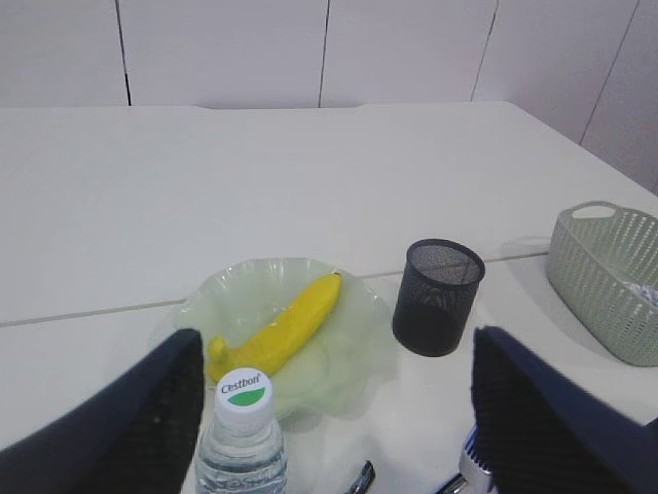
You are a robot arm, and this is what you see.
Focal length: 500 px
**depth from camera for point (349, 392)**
506 mm

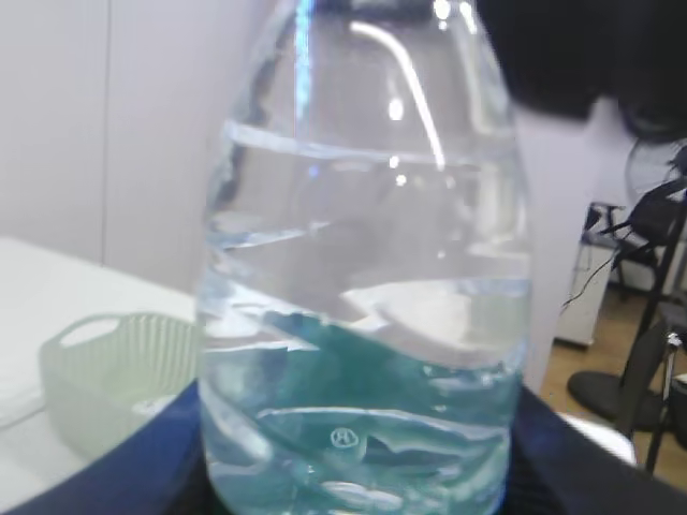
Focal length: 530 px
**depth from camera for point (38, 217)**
1160 mm

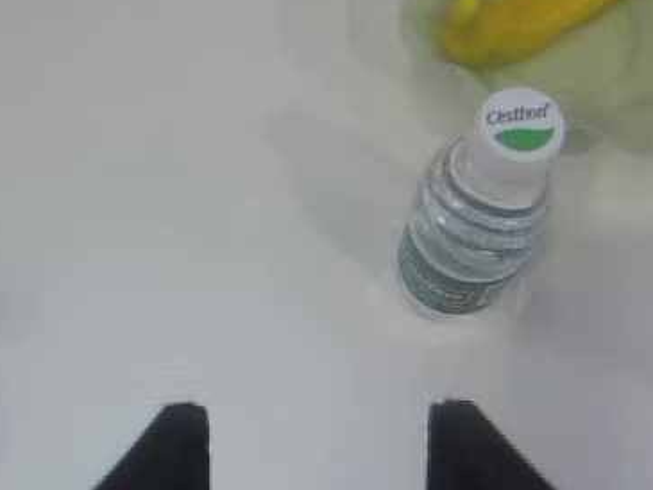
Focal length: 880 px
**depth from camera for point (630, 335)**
470 mm

